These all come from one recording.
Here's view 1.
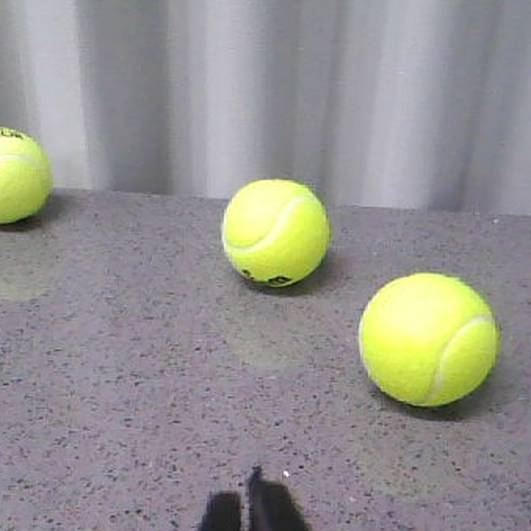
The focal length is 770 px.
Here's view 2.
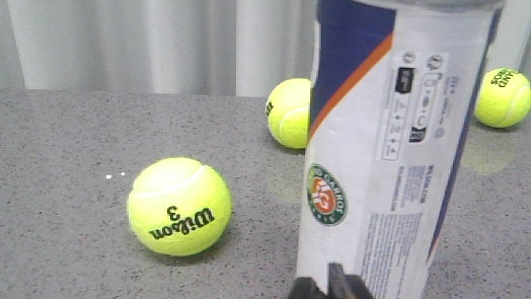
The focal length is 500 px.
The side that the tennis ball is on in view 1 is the right.
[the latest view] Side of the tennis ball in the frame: left.
